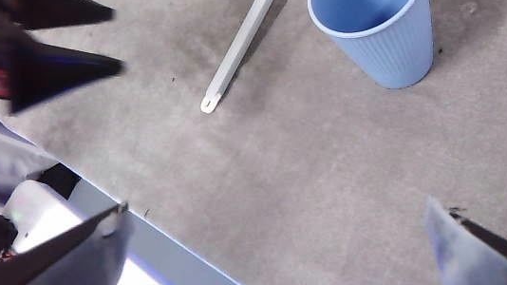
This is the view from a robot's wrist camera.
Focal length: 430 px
so is the cup left of the tool tip or what
True or false? -> false
How far must the end effector move forward until its tips are level with the cup? Report lengths in millimeters. -> 255
Seen from my wrist camera, is the cup above or below my line, and how far? Report lengths in millimeters. Use signs: + is up. -> +45
what depth is the brush at
Report lengths in millimeters. -> 466
